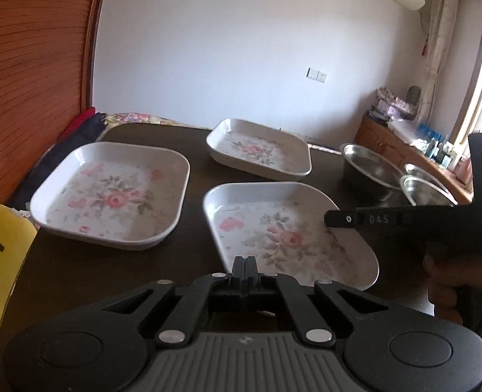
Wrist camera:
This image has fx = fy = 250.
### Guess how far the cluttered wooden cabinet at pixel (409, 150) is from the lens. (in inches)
~54.9 inches.

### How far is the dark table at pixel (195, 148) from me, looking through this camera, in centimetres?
~32.9 centimetres.

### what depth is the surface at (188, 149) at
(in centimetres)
~32.1 centimetres.

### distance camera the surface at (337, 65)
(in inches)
~66.7 inches.

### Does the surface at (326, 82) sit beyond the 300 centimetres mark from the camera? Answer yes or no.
No.

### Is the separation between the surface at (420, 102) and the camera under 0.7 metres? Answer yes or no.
No.

